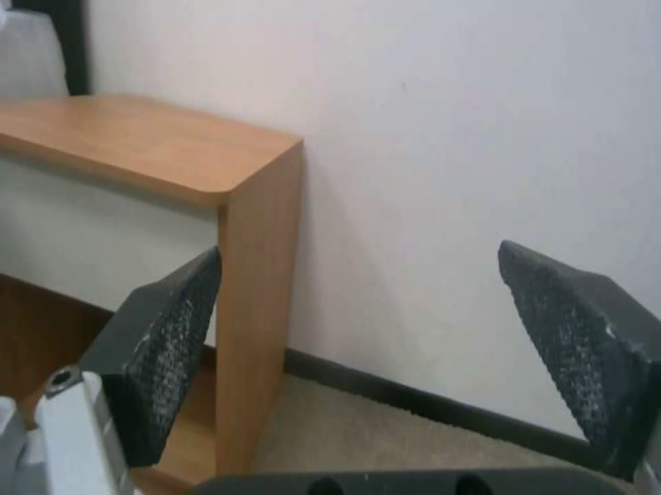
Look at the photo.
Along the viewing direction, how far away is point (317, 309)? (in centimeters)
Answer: Depth: 78.7 cm.
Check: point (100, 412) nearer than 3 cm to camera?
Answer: no
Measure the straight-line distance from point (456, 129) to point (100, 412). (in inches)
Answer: They're about 25.4 in apart.
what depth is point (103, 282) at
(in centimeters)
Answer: It's about 44.5 cm away.
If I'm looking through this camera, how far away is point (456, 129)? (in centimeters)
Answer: It's 61.9 cm away.
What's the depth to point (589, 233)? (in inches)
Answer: Somewhere near 24.8 in.
